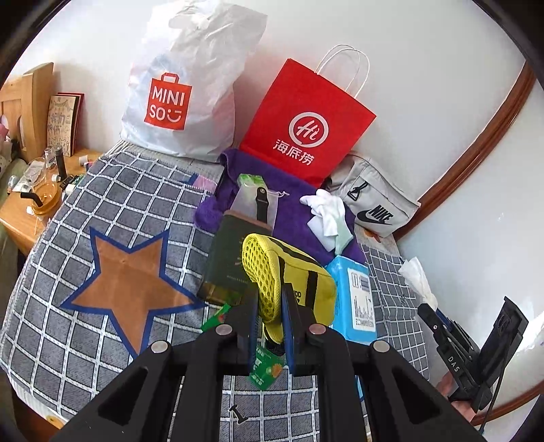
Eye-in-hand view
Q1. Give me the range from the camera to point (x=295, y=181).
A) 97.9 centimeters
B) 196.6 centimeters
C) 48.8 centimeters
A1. C)

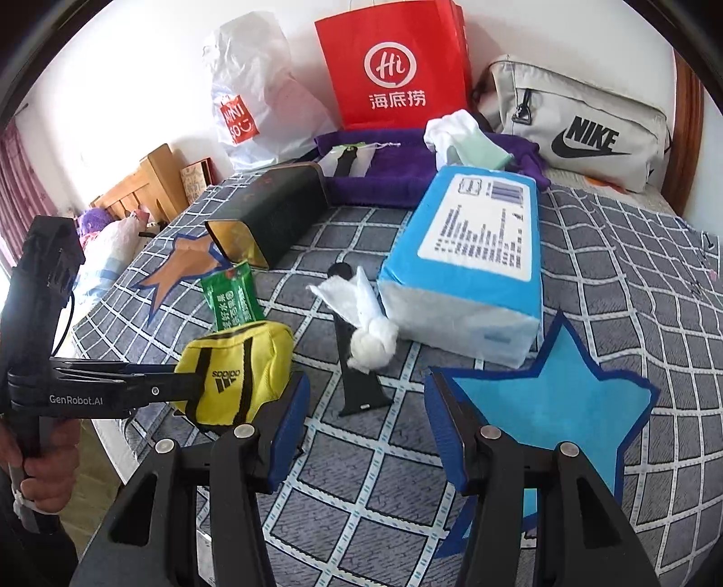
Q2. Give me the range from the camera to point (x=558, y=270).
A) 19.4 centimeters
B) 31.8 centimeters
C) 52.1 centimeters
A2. A)

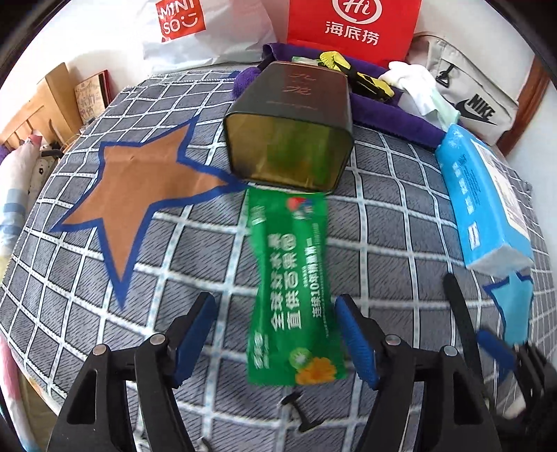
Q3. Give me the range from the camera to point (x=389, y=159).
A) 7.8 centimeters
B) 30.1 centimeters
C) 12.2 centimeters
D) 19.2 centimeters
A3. D)

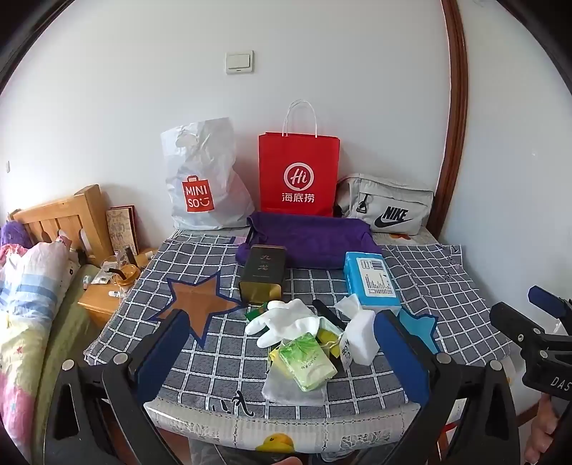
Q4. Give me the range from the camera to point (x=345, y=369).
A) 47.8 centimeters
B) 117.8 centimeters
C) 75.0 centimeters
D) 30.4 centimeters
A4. D)

